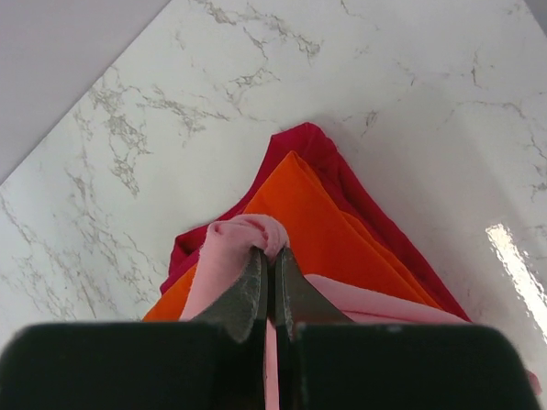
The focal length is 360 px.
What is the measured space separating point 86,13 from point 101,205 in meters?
0.203

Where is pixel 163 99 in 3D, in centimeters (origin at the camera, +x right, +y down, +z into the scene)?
(-11.0, -10.6, 36.0)

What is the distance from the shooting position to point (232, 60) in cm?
31.8

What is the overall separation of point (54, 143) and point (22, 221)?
138 millimetres

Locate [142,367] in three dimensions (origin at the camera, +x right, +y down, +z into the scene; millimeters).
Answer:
(-12, 14, 32)

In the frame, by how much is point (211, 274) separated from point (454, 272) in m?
0.187

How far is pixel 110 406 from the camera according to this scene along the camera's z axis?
3.0cm

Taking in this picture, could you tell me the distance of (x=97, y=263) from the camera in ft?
1.432

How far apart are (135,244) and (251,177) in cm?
17.0

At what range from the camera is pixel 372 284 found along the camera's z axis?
22.7 centimetres

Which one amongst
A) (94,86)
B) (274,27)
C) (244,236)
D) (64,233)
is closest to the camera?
(244,236)

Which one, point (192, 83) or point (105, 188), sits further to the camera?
point (105, 188)

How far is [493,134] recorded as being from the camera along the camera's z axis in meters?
0.233

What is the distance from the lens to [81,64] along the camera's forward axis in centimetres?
37.4

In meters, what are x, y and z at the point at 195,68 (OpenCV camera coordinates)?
(-0.073, -0.129, 0.338)

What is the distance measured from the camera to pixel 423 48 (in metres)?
0.247

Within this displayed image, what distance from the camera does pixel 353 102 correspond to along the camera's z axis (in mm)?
273

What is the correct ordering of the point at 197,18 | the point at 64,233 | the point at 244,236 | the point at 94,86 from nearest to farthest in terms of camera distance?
the point at 244,236
the point at 197,18
the point at 94,86
the point at 64,233

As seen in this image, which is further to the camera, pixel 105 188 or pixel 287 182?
pixel 105 188

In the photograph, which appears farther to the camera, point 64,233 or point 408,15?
point 64,233

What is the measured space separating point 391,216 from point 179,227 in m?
0.211

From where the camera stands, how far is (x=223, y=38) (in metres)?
0.321

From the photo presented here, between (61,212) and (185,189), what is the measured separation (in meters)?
0.210
